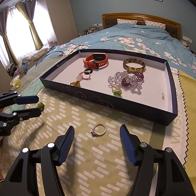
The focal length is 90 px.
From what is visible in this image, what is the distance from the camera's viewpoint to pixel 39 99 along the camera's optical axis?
0.656ft

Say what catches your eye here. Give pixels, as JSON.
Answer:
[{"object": "gold ring", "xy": [99, 130]}]

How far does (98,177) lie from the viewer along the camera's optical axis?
8.2 centimetres

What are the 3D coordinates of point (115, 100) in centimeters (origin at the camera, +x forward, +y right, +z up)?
(13.0, 2.5, -0.4)

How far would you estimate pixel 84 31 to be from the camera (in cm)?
195.5

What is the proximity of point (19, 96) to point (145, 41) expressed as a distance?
38.27 inches

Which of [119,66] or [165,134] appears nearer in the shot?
[165,134]

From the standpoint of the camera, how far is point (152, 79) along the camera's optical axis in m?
0.186

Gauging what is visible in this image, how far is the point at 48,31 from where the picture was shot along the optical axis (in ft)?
5.725

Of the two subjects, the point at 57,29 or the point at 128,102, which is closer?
the point at 128,102

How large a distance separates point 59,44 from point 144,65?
8.325 feet

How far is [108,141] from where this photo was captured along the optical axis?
114 mm

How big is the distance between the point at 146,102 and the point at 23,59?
246.7 centimetres

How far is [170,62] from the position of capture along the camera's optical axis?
0.399 meters

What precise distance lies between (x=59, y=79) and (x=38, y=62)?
0.881 metres

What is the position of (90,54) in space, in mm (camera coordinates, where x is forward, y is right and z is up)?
(300, -25, 153)

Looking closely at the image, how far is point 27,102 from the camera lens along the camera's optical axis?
16.1 centimetres

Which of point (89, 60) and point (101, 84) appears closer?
point (101, 84)
